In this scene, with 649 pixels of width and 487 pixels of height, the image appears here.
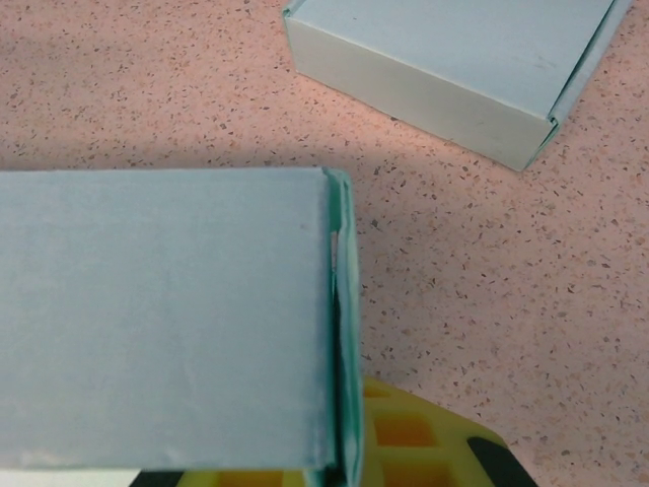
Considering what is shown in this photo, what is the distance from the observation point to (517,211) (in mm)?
205

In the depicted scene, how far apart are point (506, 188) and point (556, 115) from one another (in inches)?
1.78

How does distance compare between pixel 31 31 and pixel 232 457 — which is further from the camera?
pixel 31 31

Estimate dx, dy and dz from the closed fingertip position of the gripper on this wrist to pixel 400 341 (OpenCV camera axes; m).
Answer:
(0.034, 0.010, 0.095)

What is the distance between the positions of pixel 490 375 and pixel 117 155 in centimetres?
24.0

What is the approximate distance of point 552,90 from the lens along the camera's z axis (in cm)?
17.8

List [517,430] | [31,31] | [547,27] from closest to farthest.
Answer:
[517,430] → [547,27] → [31,31]

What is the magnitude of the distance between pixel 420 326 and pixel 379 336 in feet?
0.065

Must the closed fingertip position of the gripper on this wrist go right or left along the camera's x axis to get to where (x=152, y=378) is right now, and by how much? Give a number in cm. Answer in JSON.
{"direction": "left", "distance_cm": 2.4}

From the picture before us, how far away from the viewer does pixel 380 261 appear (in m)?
0.202

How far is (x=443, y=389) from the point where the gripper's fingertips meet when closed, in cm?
10.4

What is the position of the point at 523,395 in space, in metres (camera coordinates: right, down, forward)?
(0.088, 0.065, 0.174)

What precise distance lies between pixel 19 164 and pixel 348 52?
0.699 ft

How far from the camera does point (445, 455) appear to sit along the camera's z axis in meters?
0.058

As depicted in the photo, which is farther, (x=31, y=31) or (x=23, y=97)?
(x=31, y=31)

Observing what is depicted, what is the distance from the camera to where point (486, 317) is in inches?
7.39

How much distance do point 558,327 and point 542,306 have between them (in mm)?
11

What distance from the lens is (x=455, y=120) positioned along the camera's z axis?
0.205 m

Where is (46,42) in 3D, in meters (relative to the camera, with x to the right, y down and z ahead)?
(-0.201, -0.148, 0.283)

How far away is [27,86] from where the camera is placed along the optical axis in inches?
10.59

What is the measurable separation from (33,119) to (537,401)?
0.334 metres

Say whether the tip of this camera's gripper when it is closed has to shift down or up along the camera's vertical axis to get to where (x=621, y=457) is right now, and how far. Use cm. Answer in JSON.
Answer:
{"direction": "down", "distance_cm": 5.2}

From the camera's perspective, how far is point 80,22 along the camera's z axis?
28.6 cm

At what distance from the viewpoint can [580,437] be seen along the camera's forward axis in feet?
0.546

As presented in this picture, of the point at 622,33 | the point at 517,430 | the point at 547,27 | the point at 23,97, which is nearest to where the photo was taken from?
the point at 517,430

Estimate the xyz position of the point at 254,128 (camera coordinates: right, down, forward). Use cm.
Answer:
(-4.3, -7.2, 23.9)

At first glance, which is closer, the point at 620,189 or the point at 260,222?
the point at 260,222
